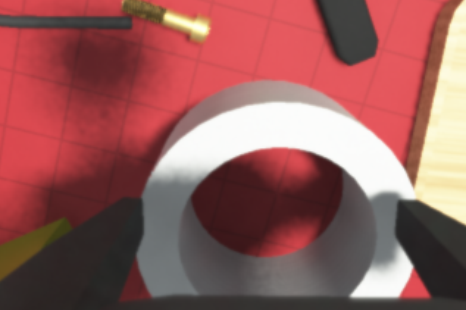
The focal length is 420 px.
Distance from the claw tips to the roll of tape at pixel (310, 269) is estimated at 2.6 inches.
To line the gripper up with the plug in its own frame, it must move 2.7 inches up.
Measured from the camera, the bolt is 7.0 inches away.
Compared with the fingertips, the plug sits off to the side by 1.4 inches right.
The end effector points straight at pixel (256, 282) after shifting 0.1 inches left and 2.1 inches down.
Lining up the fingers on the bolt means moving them 1.6 inches left and 2.6 inches up.
